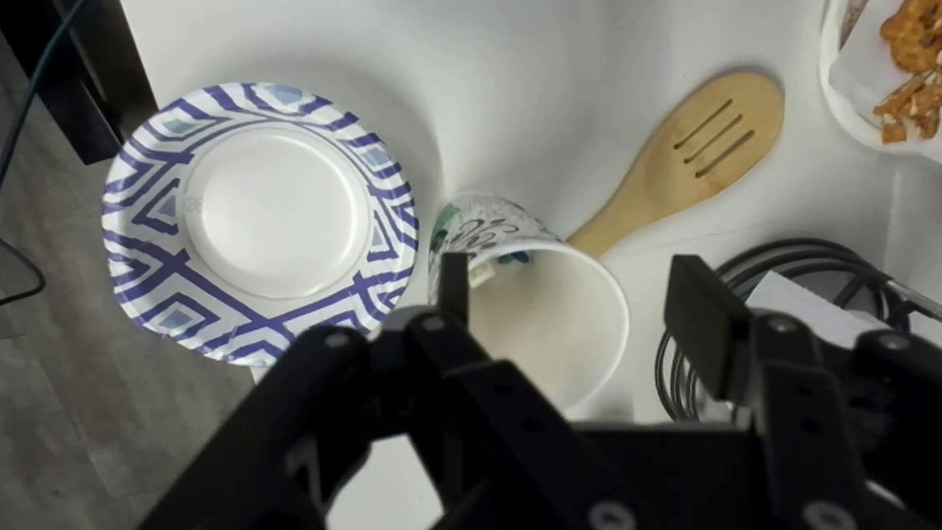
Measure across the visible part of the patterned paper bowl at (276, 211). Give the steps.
Physical size ~ 14.6 cm
Edges: (106, 252), (410, 192)
Size in the image = sqrt((410 - 106)**2 + (252 - 192)**2) = 310 px
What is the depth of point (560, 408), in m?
0.28
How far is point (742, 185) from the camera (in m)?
0.38
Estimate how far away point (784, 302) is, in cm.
34.5
